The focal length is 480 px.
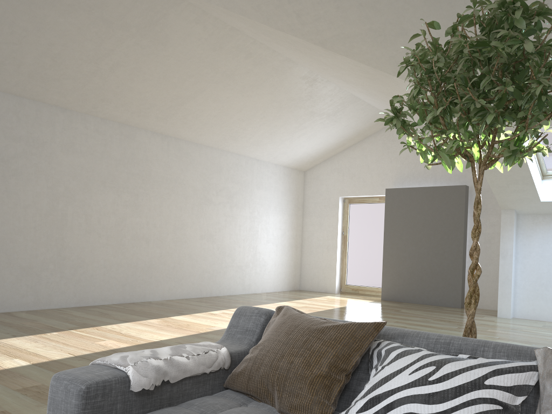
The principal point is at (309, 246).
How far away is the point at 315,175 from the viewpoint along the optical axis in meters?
11.0

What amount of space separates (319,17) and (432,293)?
18.6 ft

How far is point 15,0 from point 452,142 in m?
4.98

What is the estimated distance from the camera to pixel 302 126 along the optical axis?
9.01 m

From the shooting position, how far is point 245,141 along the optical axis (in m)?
8.97

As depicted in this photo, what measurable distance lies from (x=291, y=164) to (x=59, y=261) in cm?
538

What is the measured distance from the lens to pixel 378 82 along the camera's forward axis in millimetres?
6134

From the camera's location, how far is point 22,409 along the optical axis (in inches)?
105

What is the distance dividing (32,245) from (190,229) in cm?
267

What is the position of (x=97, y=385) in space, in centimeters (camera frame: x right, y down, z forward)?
(-64, 42, 144)

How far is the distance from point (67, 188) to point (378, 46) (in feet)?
15.1

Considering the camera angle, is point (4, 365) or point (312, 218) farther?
point (312, 218)

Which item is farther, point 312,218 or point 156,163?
point 312,218

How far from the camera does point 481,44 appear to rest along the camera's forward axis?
163 centimetres

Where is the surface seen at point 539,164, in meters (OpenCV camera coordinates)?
(3.30, -1.18, 6.84)

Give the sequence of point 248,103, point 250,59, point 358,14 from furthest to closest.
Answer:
point 248,103
point 250,59
point 358,14

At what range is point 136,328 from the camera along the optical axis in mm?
5326

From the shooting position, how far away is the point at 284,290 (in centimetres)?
1072

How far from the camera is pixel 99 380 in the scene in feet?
4.78

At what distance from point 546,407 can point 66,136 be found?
6984 millimetres

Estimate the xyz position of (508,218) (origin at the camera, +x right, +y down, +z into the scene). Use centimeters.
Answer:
(315, -45, 758)

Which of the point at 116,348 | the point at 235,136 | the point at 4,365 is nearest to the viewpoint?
the point at 4,365

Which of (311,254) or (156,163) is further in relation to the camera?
(311,254)
